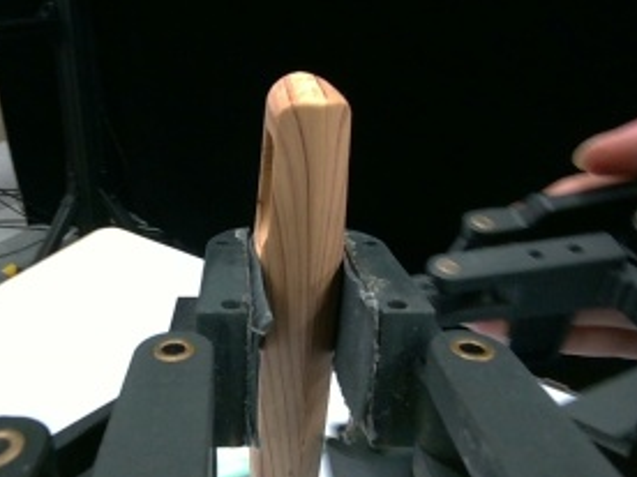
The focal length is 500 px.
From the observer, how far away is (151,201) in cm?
148.2

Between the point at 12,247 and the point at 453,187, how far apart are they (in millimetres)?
1510

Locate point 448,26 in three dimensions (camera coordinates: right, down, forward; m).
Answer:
(0.243, -0.403, 0.985)

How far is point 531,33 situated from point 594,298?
36.45 inches

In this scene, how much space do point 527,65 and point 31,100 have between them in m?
1.23

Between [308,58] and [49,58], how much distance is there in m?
0.73

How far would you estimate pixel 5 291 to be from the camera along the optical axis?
51.7 cm

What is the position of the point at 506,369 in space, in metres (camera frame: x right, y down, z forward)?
(0.024, 0.017, 0.069)

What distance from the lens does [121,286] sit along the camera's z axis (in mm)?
518

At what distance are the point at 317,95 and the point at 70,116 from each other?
1449mm

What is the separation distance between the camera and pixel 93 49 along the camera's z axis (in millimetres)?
1264

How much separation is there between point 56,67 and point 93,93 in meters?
0.11

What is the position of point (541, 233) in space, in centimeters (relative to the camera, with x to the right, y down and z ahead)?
(6.5, -0.1, 15.8)

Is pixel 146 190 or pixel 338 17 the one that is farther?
pixel 146 190

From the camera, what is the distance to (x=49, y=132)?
1.38 metres

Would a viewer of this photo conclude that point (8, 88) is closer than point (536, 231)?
No

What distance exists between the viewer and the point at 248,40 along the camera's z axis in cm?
114.4

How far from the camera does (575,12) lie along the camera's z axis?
0.91 meters

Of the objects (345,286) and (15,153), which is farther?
(15,153)

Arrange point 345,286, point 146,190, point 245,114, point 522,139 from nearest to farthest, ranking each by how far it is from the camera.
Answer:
point 345,286 < point 522,139 < point 245,114 < point 146,190

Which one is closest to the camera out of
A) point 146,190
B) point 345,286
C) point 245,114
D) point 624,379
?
point 345,286

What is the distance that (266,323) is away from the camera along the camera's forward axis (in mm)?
80

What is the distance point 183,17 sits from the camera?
1180 millimetres
